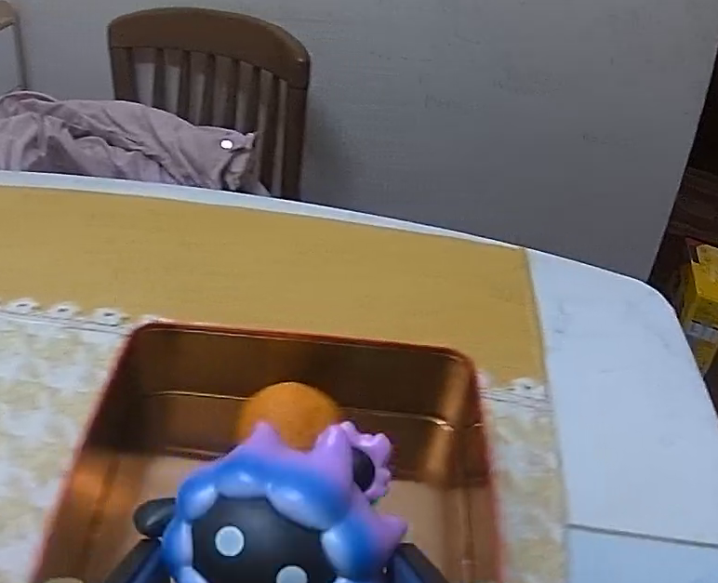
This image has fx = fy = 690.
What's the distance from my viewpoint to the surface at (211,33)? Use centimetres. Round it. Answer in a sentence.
It's about 109 centimetres away.
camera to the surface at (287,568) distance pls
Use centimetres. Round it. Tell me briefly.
12 centimetres, roughly.
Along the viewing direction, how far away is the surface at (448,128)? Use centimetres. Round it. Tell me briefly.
123 centimetres.
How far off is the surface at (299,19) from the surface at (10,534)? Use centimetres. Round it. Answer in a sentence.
The distance is about 104 centimetres.
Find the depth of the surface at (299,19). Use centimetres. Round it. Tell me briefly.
Maybe 115 centimetres.
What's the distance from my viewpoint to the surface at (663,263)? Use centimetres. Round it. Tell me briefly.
Estimated at 168 centimetres.
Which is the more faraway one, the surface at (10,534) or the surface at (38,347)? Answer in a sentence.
That's the surface at (38,347).
